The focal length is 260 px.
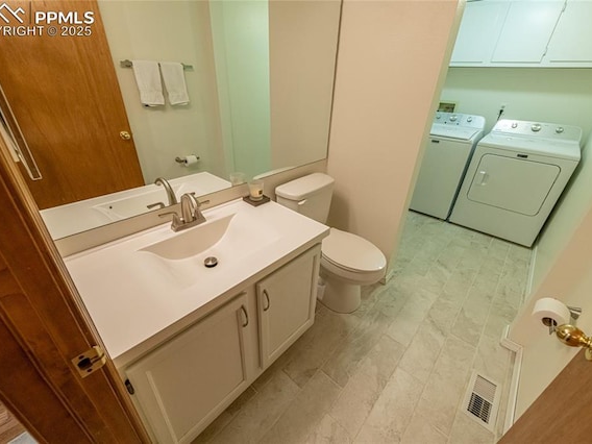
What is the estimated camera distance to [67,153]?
960 mm

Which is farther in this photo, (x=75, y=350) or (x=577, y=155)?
(x=577, y=155)

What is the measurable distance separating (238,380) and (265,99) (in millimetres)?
1578

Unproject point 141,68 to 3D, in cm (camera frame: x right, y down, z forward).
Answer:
(-65, -64, 109)

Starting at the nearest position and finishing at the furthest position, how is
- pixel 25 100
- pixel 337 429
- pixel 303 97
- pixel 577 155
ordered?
pixel 25 100 < pixel 337 429 < pixel 303 97 < pixel 577 155

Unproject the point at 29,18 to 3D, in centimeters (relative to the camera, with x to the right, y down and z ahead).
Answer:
(-82, -63, 80)

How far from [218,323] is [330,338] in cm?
100

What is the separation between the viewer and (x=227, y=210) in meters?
1.41

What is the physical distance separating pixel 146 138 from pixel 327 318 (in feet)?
5.07

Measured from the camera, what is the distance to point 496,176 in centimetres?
255

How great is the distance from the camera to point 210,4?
121 centimetres

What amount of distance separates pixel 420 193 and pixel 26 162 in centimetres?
327

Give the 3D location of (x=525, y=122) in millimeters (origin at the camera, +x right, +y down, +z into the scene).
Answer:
(2415, -1046, 2713)

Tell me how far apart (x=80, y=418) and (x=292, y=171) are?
1568 millimetres

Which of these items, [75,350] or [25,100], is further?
[25,100]

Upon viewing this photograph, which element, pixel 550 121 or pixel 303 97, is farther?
pixel 550 121

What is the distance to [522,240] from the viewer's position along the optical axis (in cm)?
260

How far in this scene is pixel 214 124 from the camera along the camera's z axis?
1.38m

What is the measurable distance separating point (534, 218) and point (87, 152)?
3423mm

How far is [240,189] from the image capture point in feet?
5.02

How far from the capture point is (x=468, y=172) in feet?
8.88

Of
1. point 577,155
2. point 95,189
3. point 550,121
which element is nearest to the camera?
point 95,189

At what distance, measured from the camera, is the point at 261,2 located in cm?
143
